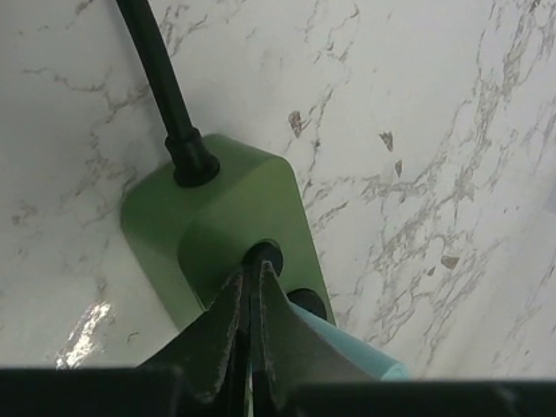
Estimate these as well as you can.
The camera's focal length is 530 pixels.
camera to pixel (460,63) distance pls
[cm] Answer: Approximately 26.2 cm
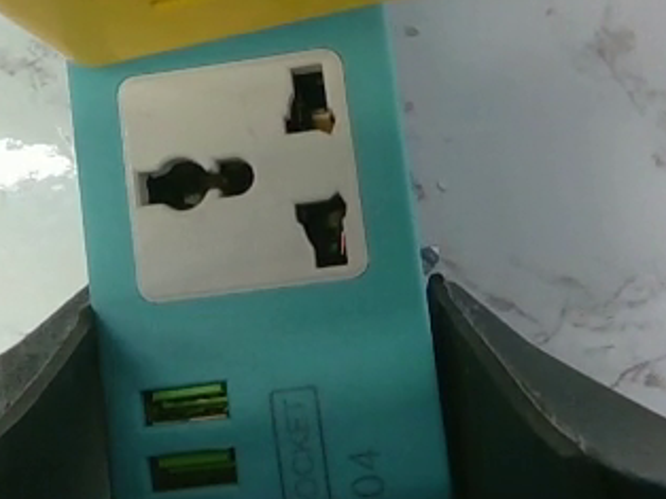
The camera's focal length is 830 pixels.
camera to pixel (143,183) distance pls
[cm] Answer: Approximately 11.9 cm
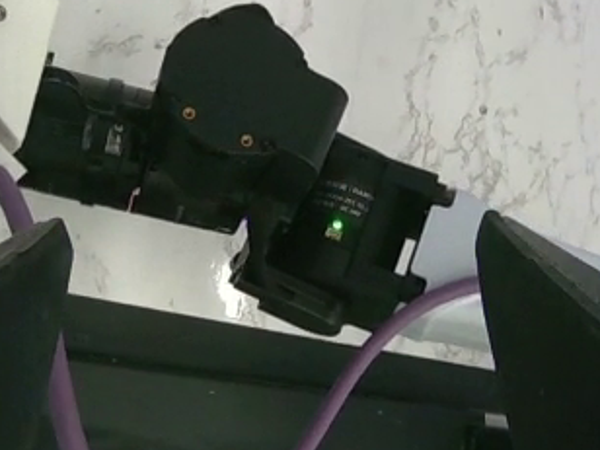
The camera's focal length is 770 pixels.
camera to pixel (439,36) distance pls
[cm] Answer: Approximately 66.4 cm
